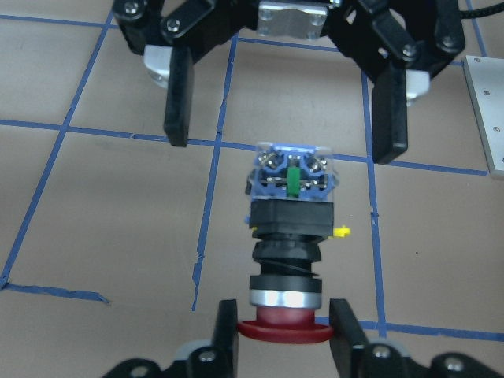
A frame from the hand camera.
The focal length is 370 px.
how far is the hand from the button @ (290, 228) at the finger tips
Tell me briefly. The button @ (290, 228) sits 0.050 m from the gripper's fingertips.
